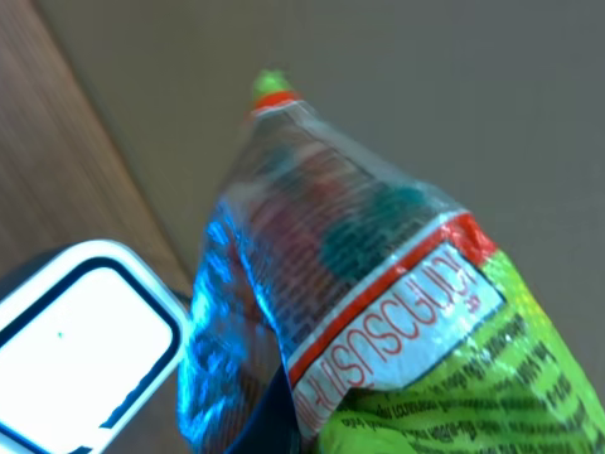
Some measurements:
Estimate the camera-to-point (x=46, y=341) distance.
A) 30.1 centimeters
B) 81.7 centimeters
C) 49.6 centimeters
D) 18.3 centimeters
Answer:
D
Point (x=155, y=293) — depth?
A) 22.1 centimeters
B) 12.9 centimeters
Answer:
A
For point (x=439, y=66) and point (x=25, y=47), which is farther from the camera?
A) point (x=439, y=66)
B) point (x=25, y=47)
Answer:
B
